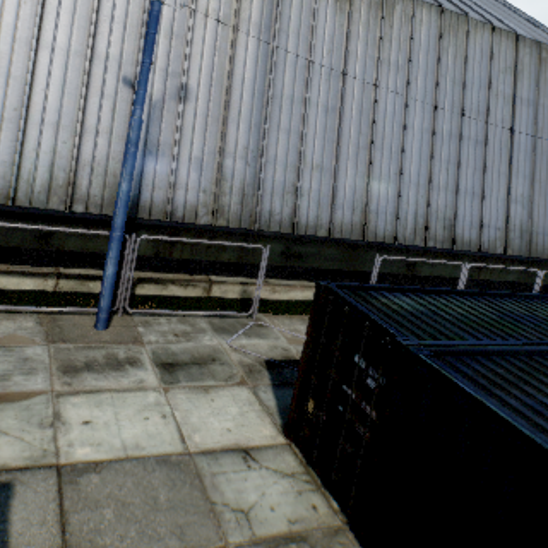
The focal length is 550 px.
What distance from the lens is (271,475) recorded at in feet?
32.0

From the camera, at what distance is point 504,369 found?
8174mm

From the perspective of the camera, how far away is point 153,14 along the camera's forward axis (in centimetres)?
1142

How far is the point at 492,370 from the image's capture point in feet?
26.3

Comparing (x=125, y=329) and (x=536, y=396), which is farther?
(x=125, y=329)

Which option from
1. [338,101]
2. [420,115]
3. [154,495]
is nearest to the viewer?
[154,495]

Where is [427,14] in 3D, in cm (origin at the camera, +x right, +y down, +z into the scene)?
(609, -1026, 2012)

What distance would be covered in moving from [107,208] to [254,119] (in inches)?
217

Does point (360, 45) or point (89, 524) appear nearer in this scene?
point (89, 524)

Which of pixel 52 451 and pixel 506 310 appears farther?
pixel 506 310

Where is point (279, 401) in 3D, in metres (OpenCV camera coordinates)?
(0.14, 2.54, 12.08)

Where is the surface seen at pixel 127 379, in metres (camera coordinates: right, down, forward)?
(-2.95, 2.02, 11.69)

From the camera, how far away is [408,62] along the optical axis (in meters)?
20.0

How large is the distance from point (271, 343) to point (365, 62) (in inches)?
433

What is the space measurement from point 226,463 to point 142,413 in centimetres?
191

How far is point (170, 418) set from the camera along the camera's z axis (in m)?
10.7

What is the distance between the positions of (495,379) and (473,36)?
18379mm

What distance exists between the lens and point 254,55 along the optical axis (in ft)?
56.5

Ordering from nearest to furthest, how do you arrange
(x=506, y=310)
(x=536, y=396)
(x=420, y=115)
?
1. (x=536, y=396)
2. (x=506, y=310)
3. (x=420, y=115)

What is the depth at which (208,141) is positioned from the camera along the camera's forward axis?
16.9 meters

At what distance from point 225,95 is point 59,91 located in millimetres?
4996

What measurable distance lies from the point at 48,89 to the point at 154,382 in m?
8.77

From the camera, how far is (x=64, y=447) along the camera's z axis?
30.7ft
